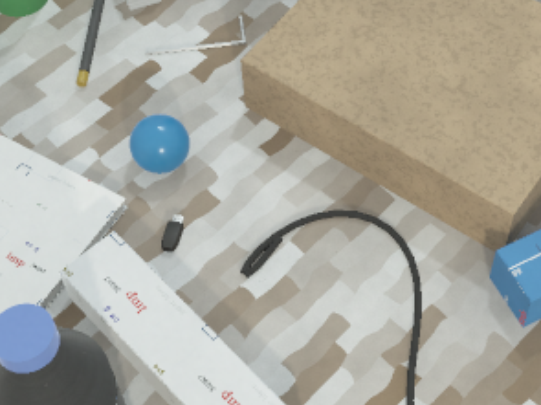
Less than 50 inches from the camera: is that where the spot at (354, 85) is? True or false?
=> True.
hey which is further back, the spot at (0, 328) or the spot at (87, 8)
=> The spot at (87, 8).
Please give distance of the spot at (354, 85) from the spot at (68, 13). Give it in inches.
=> About 10.3 inches.
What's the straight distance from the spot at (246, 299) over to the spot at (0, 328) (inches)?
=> About 9.9 inches.
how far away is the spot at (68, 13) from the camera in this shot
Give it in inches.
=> About 36.2 inches.
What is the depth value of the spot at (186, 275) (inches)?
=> About 31.0 inches.
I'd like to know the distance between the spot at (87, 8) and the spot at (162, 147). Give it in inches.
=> About 7.2 inches.
